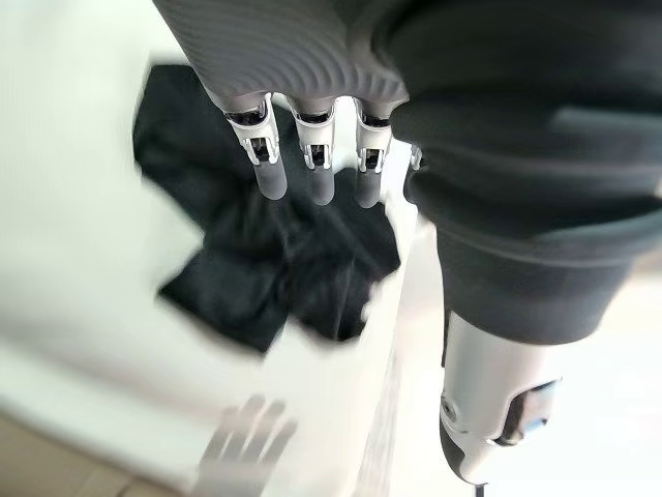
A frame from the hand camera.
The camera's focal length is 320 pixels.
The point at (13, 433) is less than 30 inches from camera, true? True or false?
true
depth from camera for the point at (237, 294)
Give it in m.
0.288
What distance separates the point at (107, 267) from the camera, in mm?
240
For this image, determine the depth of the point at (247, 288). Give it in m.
0.293
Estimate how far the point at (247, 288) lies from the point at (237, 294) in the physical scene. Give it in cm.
1.1
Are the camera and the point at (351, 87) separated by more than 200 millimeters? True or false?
false
